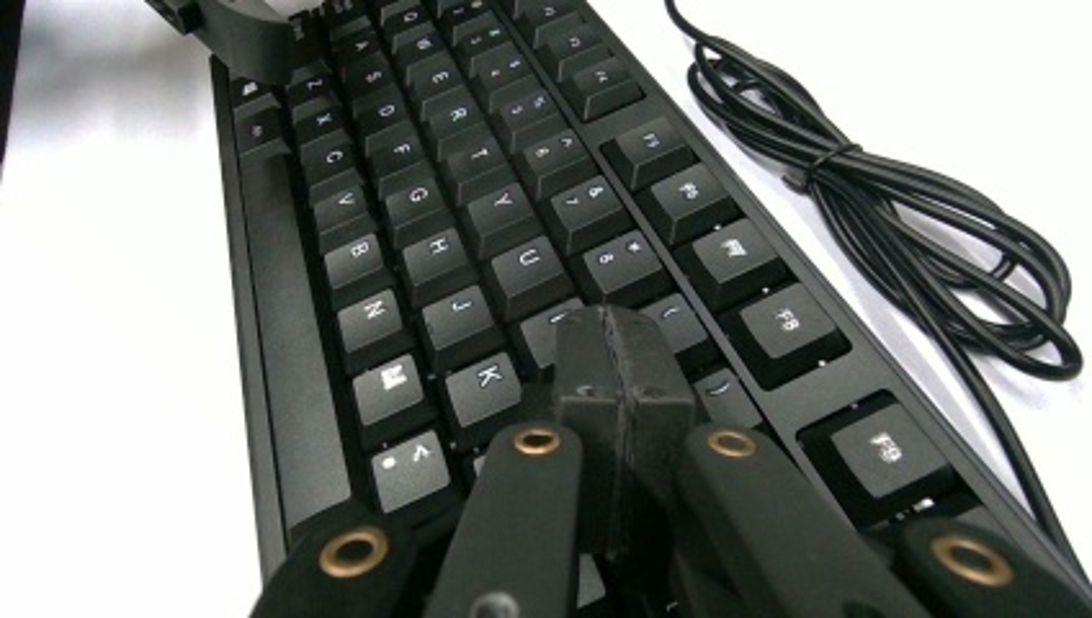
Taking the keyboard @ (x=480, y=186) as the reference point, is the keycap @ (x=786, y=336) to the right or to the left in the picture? Right
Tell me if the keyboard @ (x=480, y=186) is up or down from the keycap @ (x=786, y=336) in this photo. Up
